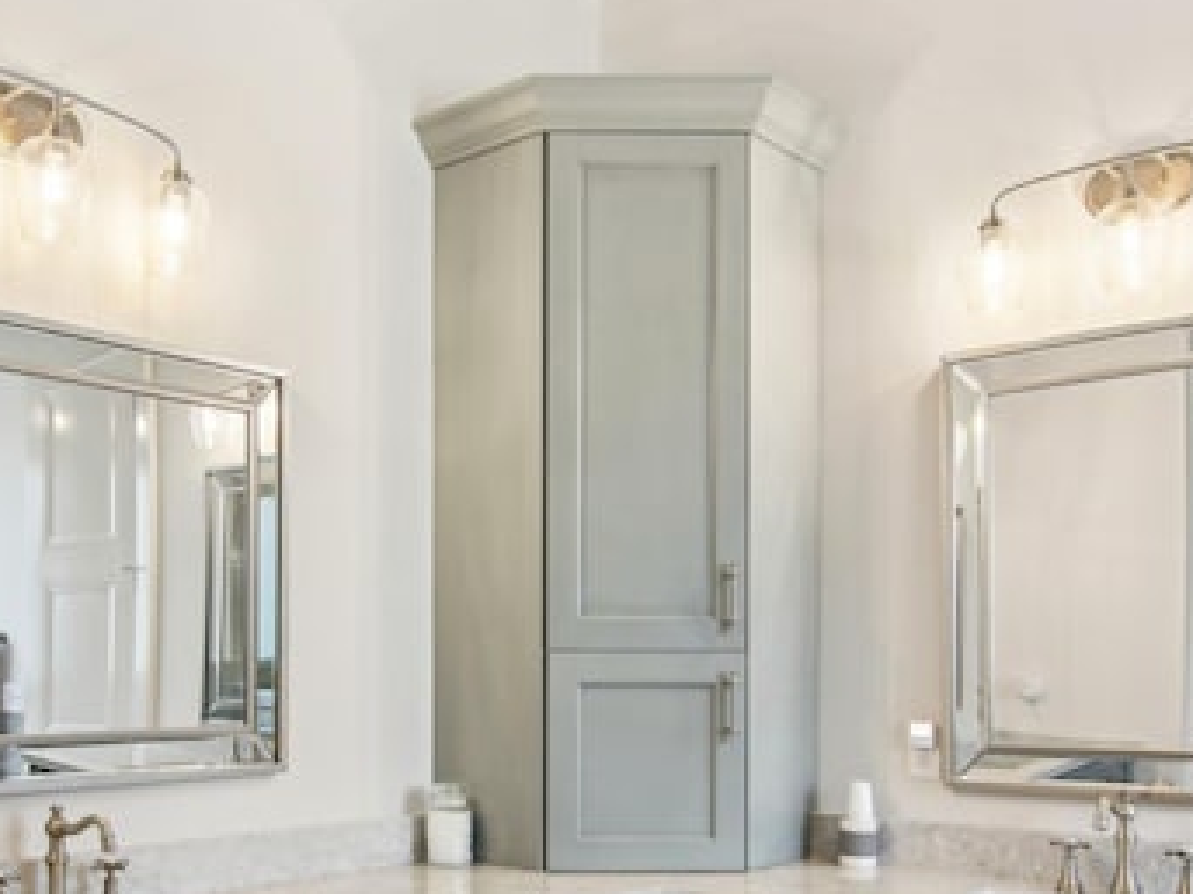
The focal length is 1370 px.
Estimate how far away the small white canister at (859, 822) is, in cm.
293.6
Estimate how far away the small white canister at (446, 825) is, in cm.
294.7
